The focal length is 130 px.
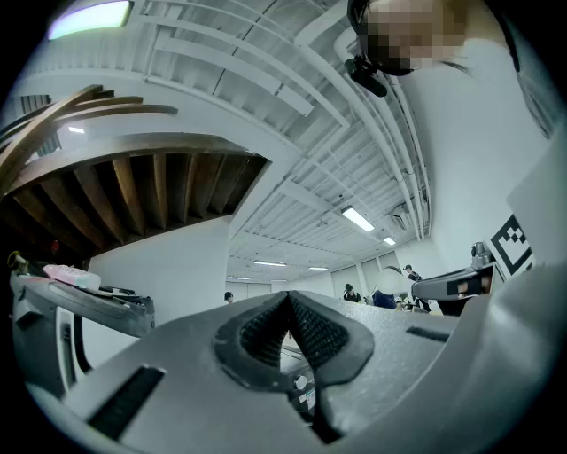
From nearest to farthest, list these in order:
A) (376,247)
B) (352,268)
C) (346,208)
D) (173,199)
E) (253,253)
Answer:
(173,199), (346,208), (253,253), (376,247), (352,268)

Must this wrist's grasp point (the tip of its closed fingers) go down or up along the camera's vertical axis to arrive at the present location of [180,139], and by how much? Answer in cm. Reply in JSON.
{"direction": "up", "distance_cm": 65.6}

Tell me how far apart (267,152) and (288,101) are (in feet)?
1.634

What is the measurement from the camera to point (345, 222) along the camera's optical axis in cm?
245.4

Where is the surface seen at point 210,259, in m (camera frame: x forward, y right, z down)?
(1.773, -1.091, 0.496)

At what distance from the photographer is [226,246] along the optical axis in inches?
79.22

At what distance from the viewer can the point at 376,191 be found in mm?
2053

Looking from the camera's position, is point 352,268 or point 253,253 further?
point 352,268

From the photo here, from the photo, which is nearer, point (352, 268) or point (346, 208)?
point (346, 208)

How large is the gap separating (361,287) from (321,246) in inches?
122.21

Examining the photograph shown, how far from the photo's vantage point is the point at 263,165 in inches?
59.01

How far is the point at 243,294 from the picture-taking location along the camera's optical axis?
17.521 ft

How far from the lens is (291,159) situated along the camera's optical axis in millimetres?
1257

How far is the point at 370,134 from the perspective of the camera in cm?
95.6

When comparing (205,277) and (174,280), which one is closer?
(174,280)

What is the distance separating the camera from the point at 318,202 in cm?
205.8

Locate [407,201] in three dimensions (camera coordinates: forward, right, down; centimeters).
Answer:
(170.9, 197.6, -38.5)

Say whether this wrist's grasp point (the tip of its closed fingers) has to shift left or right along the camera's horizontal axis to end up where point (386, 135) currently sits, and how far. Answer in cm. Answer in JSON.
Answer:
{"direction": "right", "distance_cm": 121.0}

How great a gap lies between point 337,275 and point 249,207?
227.70 inches

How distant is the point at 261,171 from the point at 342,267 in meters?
6.009

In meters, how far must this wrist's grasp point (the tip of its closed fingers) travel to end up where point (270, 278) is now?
6.173

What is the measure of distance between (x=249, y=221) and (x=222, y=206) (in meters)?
0.520

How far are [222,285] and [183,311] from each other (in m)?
0.658

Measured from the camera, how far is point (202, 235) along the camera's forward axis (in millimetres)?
1773

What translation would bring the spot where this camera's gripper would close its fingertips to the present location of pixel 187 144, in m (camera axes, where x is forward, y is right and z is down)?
(0.611, -0.685, -0.611)

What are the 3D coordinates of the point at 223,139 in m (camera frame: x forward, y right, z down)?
(0.977, -0.529, -0.740)

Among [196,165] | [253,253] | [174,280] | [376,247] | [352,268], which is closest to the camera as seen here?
[196,165]
